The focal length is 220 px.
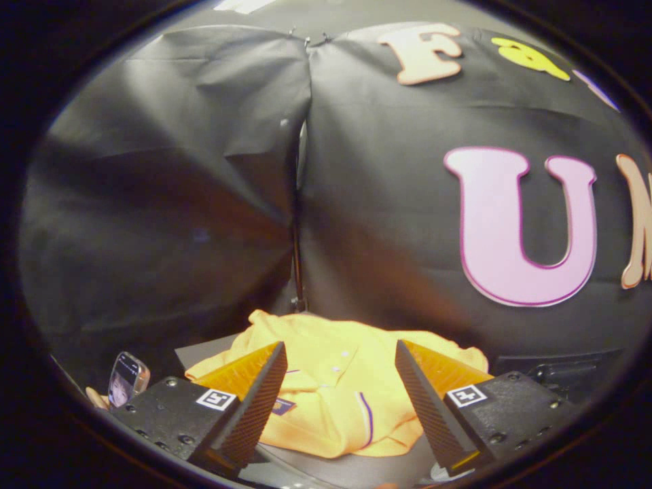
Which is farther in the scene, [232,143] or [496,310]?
[232,143]

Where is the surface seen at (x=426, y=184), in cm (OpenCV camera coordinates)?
(16.6, -11.8, 33.3)

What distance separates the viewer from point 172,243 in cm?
34.3

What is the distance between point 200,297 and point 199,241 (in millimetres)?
128

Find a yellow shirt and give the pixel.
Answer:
[334,387]

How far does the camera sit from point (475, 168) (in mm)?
274

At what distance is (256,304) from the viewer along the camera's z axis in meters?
0.483

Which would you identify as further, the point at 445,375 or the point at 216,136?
the point at 216,136

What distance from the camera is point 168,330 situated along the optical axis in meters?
0.325

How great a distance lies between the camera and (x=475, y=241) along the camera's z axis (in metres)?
0.288

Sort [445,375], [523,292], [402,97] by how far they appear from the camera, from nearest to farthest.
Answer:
[445,375], [523,292], [402,97]

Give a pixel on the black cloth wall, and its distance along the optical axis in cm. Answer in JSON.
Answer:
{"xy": [178, 204], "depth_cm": 34.5}

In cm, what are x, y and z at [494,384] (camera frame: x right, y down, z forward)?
(6.7, 6.6, 5.3)

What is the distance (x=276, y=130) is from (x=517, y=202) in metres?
0.493

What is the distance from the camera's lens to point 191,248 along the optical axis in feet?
1.225

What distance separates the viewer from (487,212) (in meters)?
0.273

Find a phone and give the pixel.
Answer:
[127, 378]

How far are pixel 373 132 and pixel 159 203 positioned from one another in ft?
1.410

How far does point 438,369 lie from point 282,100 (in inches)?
23.55

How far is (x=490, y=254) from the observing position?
0.273 metres
